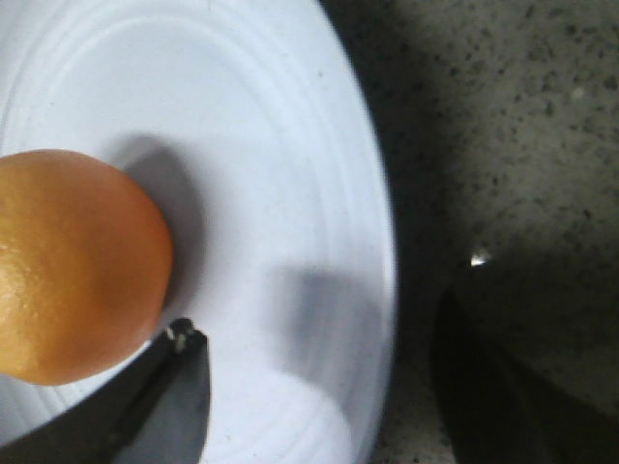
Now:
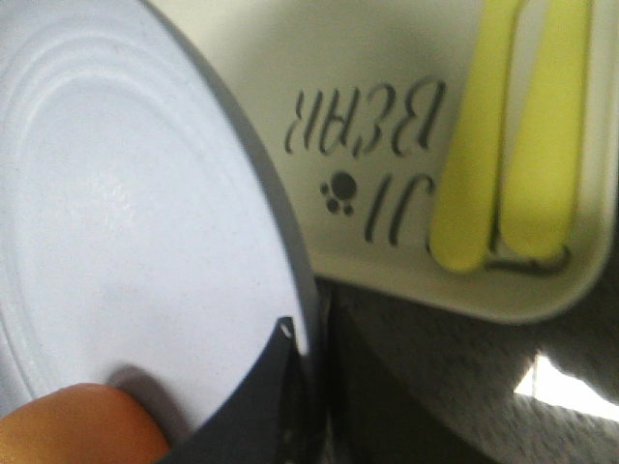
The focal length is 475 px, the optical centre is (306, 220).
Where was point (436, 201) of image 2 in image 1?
out of view
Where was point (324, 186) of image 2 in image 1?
out of view
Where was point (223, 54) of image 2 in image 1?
out of view
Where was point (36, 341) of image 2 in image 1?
out of view
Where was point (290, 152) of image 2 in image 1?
out of view
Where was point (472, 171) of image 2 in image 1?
out of view
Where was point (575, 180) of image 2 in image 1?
out of view
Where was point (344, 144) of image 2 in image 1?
out of view
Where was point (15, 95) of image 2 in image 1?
out of view
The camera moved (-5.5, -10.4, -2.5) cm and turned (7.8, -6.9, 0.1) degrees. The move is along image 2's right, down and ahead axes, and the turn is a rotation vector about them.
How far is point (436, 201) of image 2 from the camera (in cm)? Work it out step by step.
Match in image 1: out of view, so can't triangulate
Depth by eye ≈ 18.6 cm
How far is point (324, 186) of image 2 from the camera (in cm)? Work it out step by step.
Match in image 1: out of view, so can't triangulate
Depth by eye ≈ 22.7 cm
